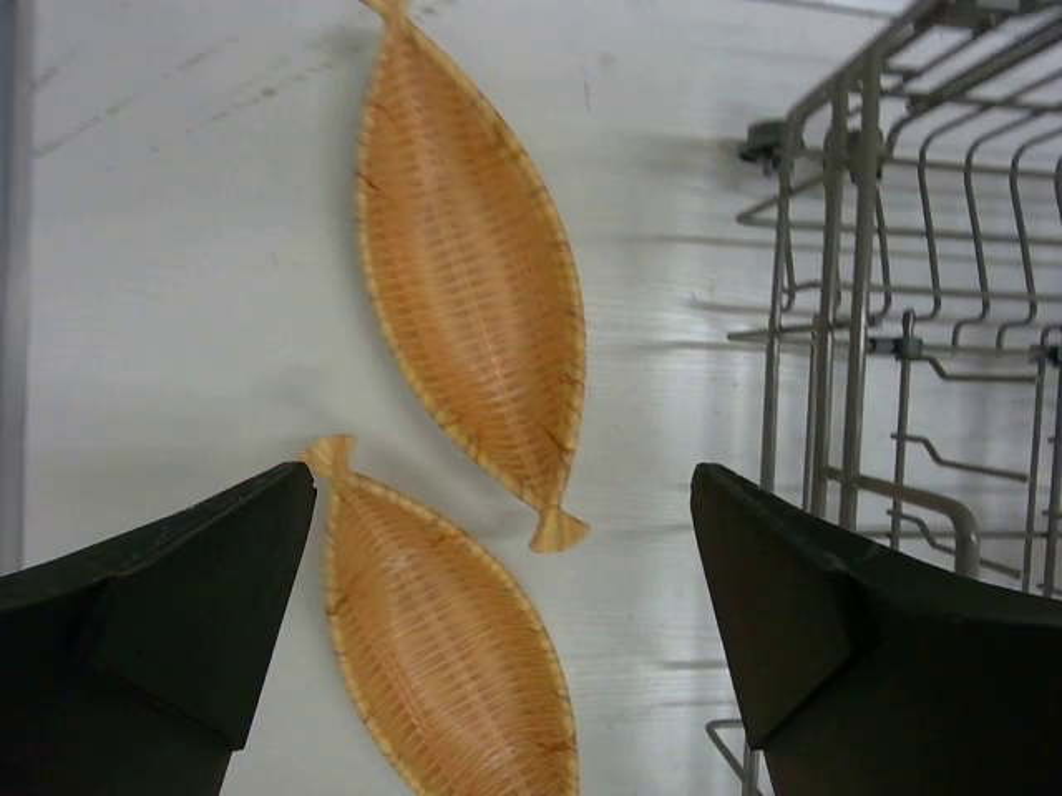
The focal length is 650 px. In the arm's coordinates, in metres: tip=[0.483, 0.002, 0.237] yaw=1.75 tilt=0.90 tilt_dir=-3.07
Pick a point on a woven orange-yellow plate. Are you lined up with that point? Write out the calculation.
Woven orange-yellow plate: at (467, 252)
Going straight down, the gripper lands at: (474, 441)
Error right in the image ≈ -0.002 m
Error up in the image ≈ 0.102 m
Image right, in the arm's axes = (cos(yaw), sin(yaw)) = (cos(1.75), sin(1.75)) = (-0.178, 0.984)
Image up, in the arm's axes = (-sin(yaw), cos(yaw)) = (-0.984, -0.178)
Move = error right × image right + error up × image up = -0.002 × (-0.178, 0.984) + 0.102 × (-0.984, -0.178) = (-0.100, -0.020) m
Goal = tip + move = (0.483, 0.002) + (-0.100, -0.020) = (0.383, -0.018) m
Distance to move = √((-0.100)² + (-0.020)²) = 0.102 m
Lined up (within 0.02 m)? 0.102 ≥ 0.02, so no
